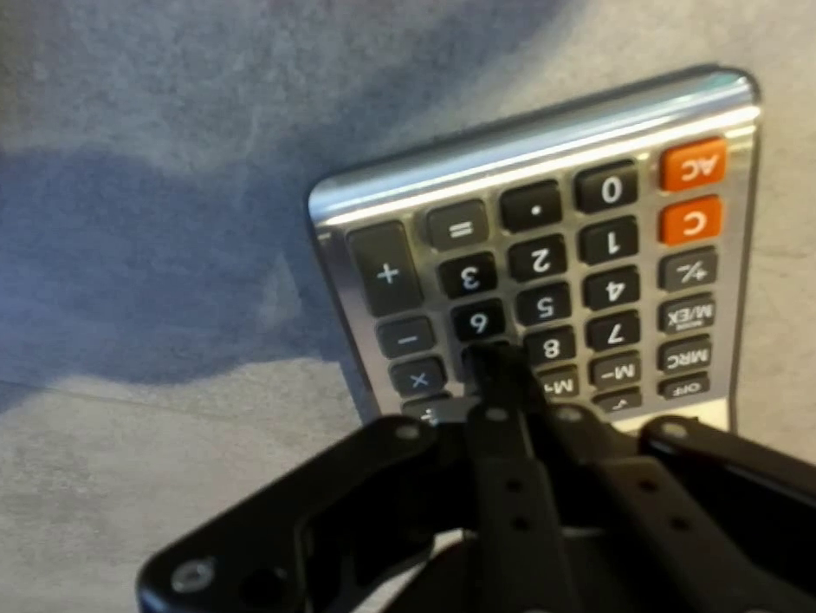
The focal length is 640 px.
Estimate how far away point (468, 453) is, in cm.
11.7
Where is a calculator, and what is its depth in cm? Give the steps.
Position in the image: (545, 235)
Endpoints: (312, 227), (747, 252)
Apparent size = sqrt((747 - 312)^2 + (252 - 227)^2) = 436 px
Actual size ≈ 10.5 cm
Distance from the camera = focal length * actual size / apparent size = 640 * 10.5 / 436 = 15.4 cm
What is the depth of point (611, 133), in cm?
13.5
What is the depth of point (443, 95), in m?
0.138
